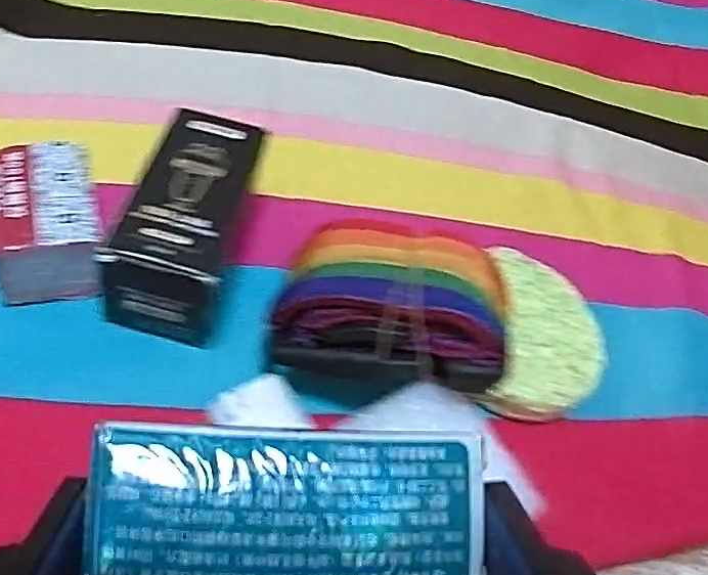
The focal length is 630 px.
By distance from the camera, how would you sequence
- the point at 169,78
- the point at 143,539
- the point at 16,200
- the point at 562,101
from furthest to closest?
the point at 562,101 > the point at 169,78 > the point at 16,200 > the point at 143,539

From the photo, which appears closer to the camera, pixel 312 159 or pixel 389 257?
pixel 389 257

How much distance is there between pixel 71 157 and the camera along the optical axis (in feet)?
0.711

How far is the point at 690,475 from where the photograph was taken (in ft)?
0.801

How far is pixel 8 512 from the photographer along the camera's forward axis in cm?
15.8

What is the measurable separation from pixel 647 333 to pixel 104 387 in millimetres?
250

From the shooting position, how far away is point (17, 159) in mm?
208

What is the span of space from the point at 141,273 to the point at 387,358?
8.0cm

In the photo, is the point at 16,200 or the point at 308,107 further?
the point at 308,107

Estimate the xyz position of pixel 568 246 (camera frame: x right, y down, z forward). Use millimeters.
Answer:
(112, -22, 317)

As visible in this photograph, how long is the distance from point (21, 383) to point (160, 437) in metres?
0.116

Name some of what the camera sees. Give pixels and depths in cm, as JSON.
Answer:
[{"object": "teal foil-wrapped rectangular pack", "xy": [284, 514], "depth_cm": 9.8}]

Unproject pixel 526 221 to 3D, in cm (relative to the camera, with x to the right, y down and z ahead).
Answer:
(8.9, -3.4, 31.8)

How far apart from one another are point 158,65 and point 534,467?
274 millimetres

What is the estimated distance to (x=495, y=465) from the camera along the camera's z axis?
0.187m

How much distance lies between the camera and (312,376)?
0.215m

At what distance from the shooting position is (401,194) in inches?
11.84

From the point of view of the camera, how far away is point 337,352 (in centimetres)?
19.7
